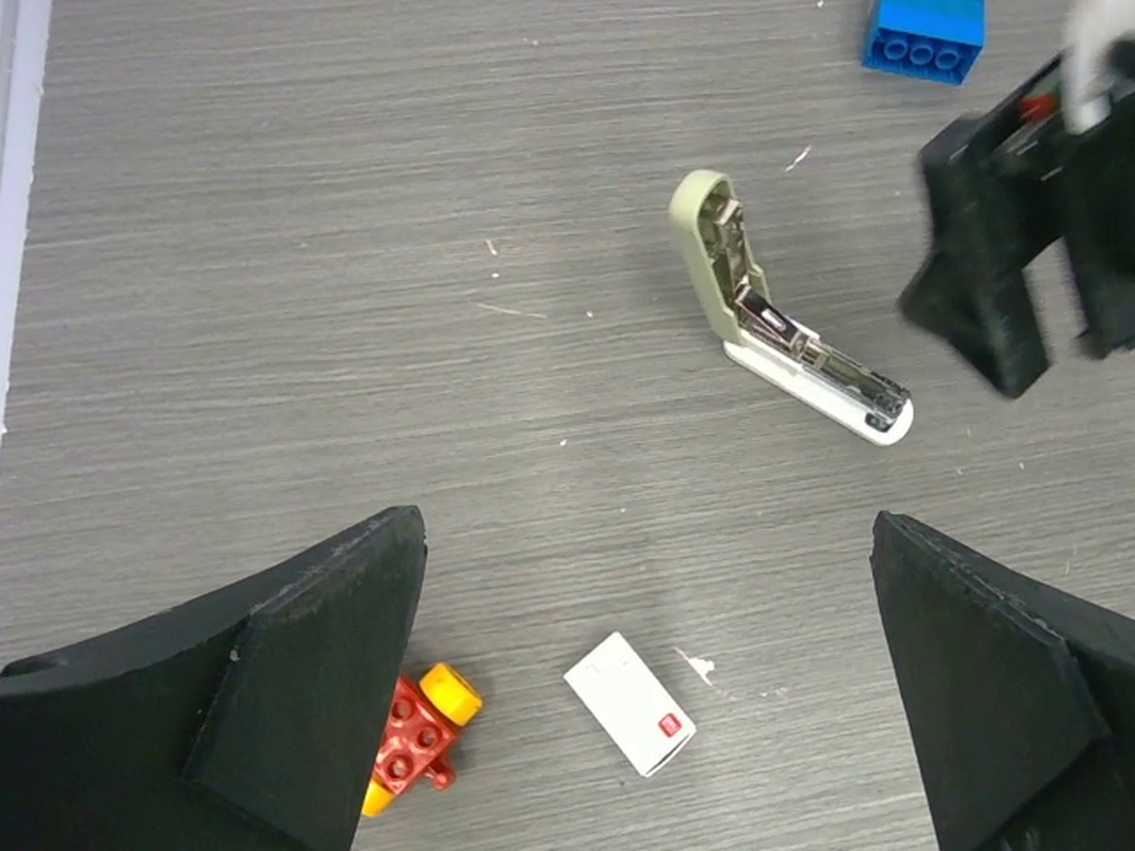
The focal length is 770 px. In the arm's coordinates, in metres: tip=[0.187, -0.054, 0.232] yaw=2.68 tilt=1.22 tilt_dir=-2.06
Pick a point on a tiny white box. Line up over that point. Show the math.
Tiny white box: pixel (641, 717)
Going straight down, the gripper lands at: (621, 626)
Gap right in the picture ≈ 0.008 m
Gap up in the picture ≈ -0.039 m
Picture right, in the arm's axes = (cos(yaw), sin(yaw)) = (cos(2.68), sin(2.68)) = (-0.895, 0.445)
Picture up, in the arm's axes = (-sin(yaw), cos(yaw)) = (-0.445, -0.895)
Move = gap right × picture right + gap up × picture up = 0.008 × (-0.895, 0.445) + (-0.039) × (-0.445, -0.895) = (0.010, 0.038) m
Goal = tip + move = (0.187, -0.054) + (0.010, 0.038) = (0.197, -0.016) m
Distance to move = √(0.010² + 0.038²) = 0.039 m
Lined up to begin with (within 0.02 m)? 0.039 ≥ 0.02, so no
